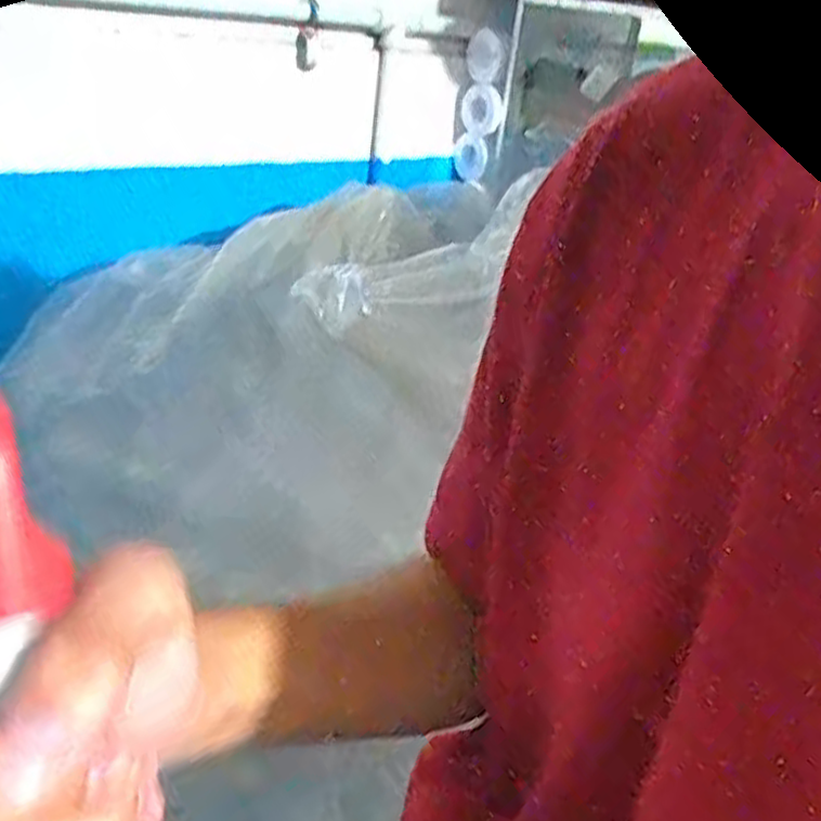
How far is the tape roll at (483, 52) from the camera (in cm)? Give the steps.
Opposite edges: (485, 27), (485, 84)
Real size ≈ 7.1 cm
Size in the image = 84 − 27 = 57 px
Focal length ≈ 790 px
Depth = focal length × real size ÷ size in the image = 790 × 7.1 ÷ 57 = 98.4 cm
